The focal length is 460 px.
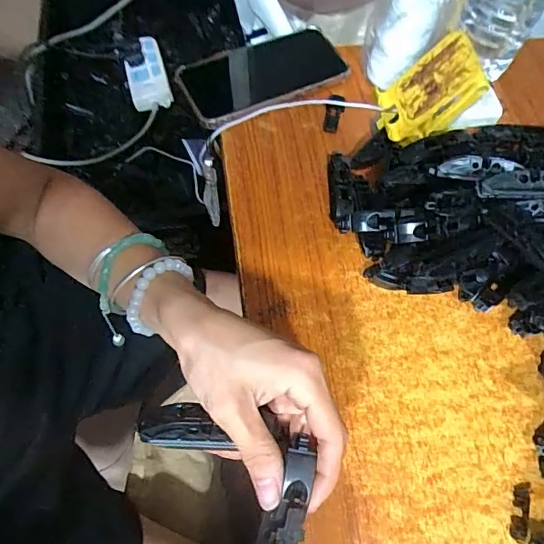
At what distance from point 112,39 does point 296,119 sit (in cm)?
71.6

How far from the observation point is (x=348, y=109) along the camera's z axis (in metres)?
0.469

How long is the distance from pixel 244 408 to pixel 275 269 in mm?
176

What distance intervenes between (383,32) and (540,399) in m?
0.358

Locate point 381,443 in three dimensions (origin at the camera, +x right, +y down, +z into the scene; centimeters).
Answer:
(7.9, 12.4, 33.3)

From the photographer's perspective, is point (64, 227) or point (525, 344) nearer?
point (64, 227)

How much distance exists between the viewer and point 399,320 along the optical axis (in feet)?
1.233

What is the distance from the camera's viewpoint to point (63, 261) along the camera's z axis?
36.0cm

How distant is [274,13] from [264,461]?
0.694m

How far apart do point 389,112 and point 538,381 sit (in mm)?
281

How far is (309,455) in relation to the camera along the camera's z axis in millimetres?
237

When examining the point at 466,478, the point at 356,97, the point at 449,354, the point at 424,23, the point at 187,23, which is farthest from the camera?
the point at 187,23

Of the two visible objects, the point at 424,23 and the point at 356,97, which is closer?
the point at 424,23

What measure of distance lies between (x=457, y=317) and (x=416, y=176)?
0.125 m

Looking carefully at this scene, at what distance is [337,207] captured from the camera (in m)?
0.409

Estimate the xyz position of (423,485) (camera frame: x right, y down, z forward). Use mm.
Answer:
(106, 150, 322)

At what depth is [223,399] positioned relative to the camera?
234 millimetres

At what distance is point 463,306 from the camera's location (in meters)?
0.384

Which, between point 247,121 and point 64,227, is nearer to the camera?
point 64,227

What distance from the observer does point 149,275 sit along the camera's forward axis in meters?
0.284

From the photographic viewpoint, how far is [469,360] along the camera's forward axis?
1.195ft

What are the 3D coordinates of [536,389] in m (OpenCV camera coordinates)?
(0.207, 0.091, 0.358)

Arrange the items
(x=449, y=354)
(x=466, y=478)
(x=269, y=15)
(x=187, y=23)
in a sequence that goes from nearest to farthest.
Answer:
1. (x=466, y=478)
2. (x=449, y=354)
3. (x=269, y=15)
4. (x=187, y=23)
